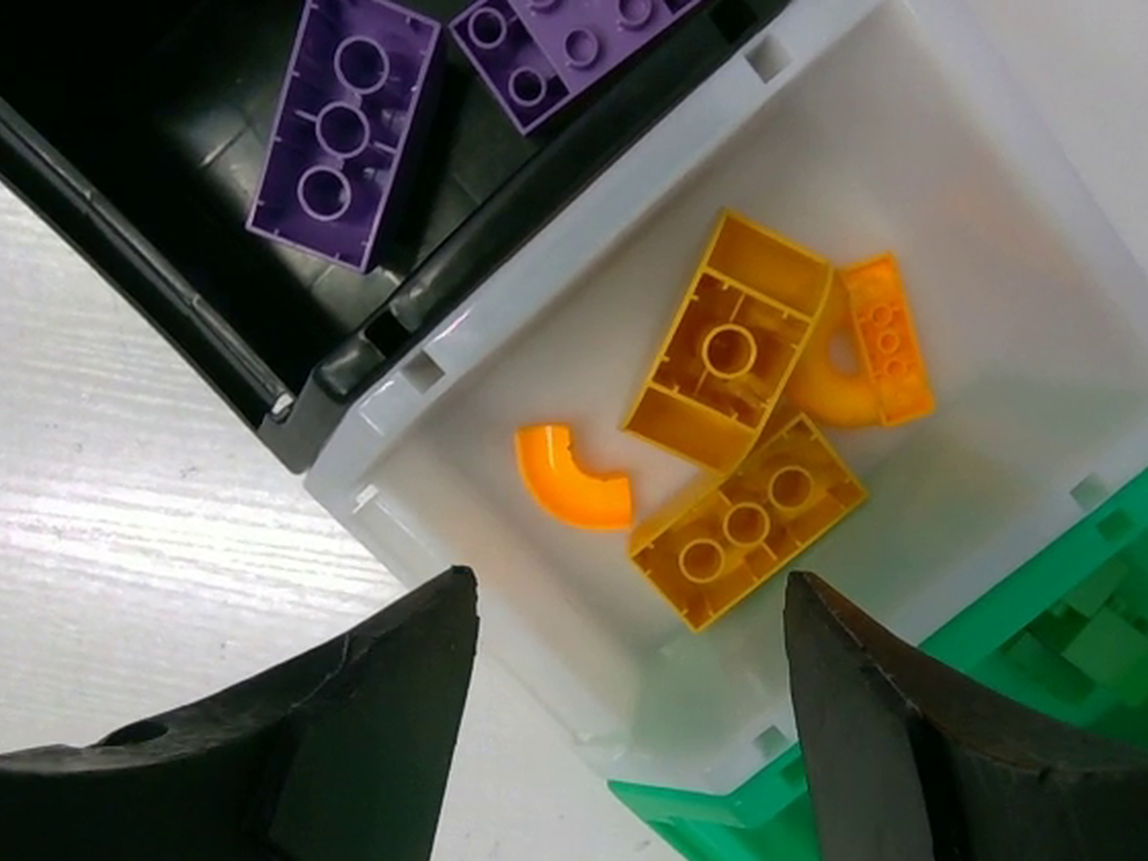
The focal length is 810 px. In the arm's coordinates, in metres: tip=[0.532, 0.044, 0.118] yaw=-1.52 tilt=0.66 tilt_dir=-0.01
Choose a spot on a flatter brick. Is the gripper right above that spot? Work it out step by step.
Flatter brick: at (749, 519)
Where the gripper would land: (626, 483)
Offset right in the image ≈ 0.034 m
Offset up in the image ≈ -0.008 m
Image right, in the arm's axes = (cos(yaw), sin(yaw)) = (cos(-1.52), sin(-1.52)) = (0.051, -0.999)
Image up, in the arm's axes = (-sin(yaw), cos(yaw)) = (0.999, 0.051)
Move = offset right * image right + offset up * image up = 0.034 * (0.051, -0.999) + (-0.008) * (0.999, 0.051) = (-0.006, -0.034) m
New position = tip + move = (0.532, 0.044) + (-0.006, -0.034) = (0.526, 0.010) m
Distance to move = sqrt((-0.006)^2 + (-0.034)^2) = 0.035 m
Lined up (within 0.02 m)? 0.035 >= 0.02, so no
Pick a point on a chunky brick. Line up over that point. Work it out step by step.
Chunky brick: at (726, 353)
Where the gripper would land: (626, 483)
Offset right in the image ≈ 0.024 m
Offset up in the image ≈ 0.040 m
Image right, in the arm's axes = (cos(yaw), sin(yaw)) = (cos(-1.52), sin(-1.52)) = (0.051, -0.999)
Image up, in the arm's axes = (-sin(yaw), cos(yaw)) = (0.999, 0.051)
Move = offset right * image right + offset up * image up = 0.024 * (0.051, -0.999) + 0.040 * (0.999, 0.051) = (0.041, -0.022) m
New position = tip + move = (0.532, 0.044) + (0.041, -0.022) = (0.573, 0.022) m
Distance to move = sqrt(0.041^2 + (-0.022)^2) = 0.047 m
Lined up to begin with (within 0.02 m)? 0.047 >= 0.02, so no
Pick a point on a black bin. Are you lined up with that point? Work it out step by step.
Black bin: at (105, 101)
Where the gripper would land: (626, 483)
Offset right in the image ≈ -0.132 m
Offset up in the image ≈ 0.103 m
Image right, in the arm's axes = (cos(yaw), sin(yaw)) = (cos(-1.52), sin(-1.52)) = (0.051, -0.999)
Image up, in the arm's axes = (-sin(yaw), cos(yaw)) = (0.999, 0.051)
Move = offset right * image right + offset up * image up = -0.132 * (0.051, -0.999) + 0.103 * (0.999, 0.051) = (0.096, 0.137) m
New position = tip + move = (0.532, 0.044) + (0.096, 0.137) = (0.628, 0.181) m
Distance to move = sqrt(0.096^2 + 0.137^2) = 0.167 m
Lined up (within 0.02 m)? 0.167 >= 0.02, so no
